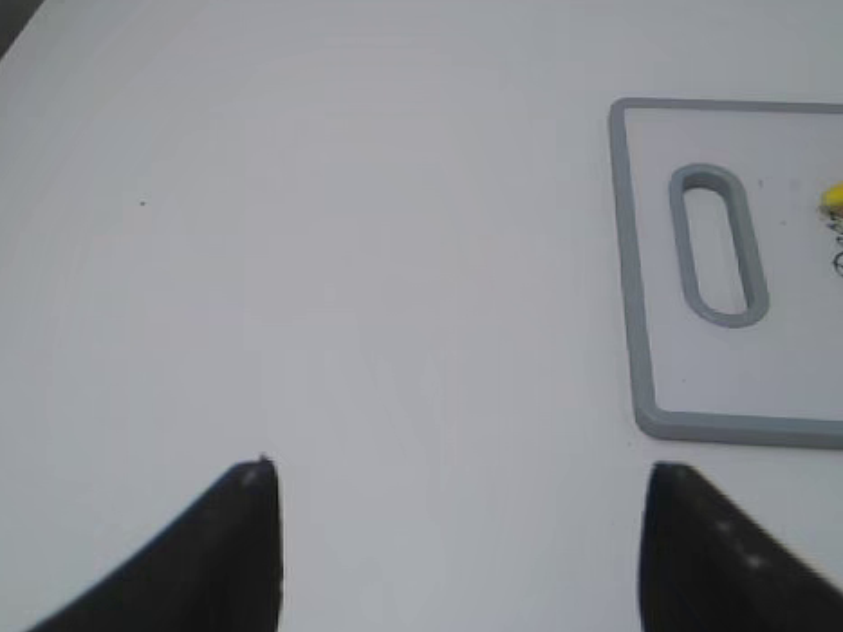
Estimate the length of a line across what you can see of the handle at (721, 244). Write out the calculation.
Actual size ~ 4.2 cm
Opposite edges: (678, 254), (756, 237)
Size in the image = sqrt((756 - 678)**2 + (254 - 237)**2) = 80 px
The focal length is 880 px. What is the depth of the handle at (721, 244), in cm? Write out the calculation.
Distance = focal length * actual size / size in the image = 880 * 4.2 / 80 = 46.2 cm
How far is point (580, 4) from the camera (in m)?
0.594
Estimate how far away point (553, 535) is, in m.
0.359
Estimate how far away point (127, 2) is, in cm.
60.3
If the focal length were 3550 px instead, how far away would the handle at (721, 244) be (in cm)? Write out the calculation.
Distance = focal length * actual size / size in the image = 3550 * 4.2 / 80 = 186.4 cm
